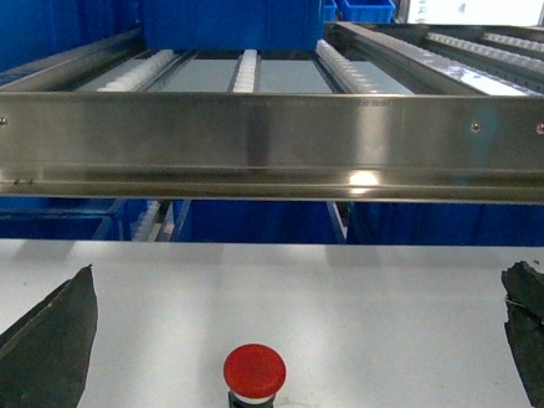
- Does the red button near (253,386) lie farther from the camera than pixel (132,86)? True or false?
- False
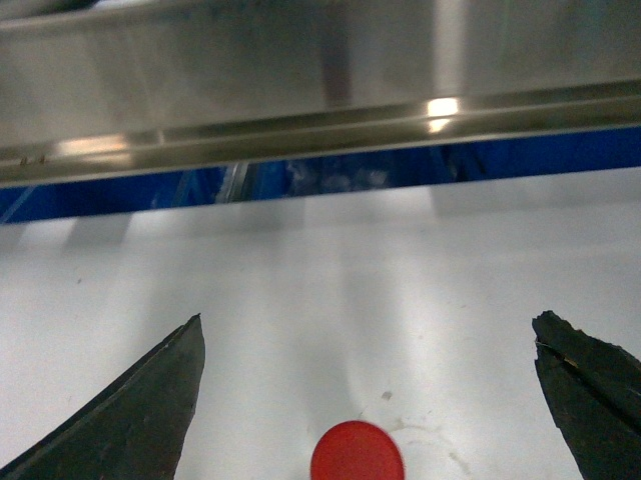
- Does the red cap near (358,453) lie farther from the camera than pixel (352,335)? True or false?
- False
